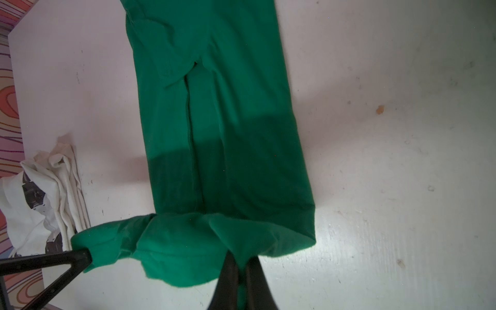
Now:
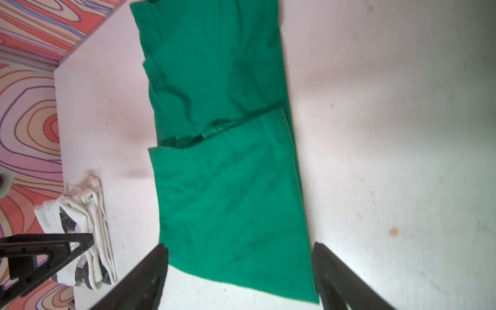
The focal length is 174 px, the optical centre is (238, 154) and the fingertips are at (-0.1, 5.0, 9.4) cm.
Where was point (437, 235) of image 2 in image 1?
[416, 101]
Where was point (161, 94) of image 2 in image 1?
[141, 23]
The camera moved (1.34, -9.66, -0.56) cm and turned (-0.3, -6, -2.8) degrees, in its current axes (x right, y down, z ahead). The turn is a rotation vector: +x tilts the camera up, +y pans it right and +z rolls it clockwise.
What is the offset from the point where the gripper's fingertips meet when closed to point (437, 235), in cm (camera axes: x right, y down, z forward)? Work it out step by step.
Same point in image 1: (416, 101)
Lens distortion: small
With the camera's turn undone = (416, 101) rotated by (0.3, 6, 2.8) degrees = (461, 104)
Shift in y = 104 − 235 = -131 px
Pixels from centre = 104 − 154 = -50 px
Depth = (focal length × move down − pixels from centre × move ahead) / shift = (174 × (-9.66) − (-50) × (-0.56)) / (-131) = (-1680.84 − 28) / (-131) = -1708.84 / (-131) = 13.0 cm
Right of the camera ≈ 15.0 cm
Down from the camera ≈ 5.7 cm
Offset = (right, down, depth) − fingertips = (15.0, 5.7, 13.0) − (-0.1, 5.0, 9.4) = (15.1, 0.7, 3.6) cm
If I closed now, would that point be between the fingertips? no
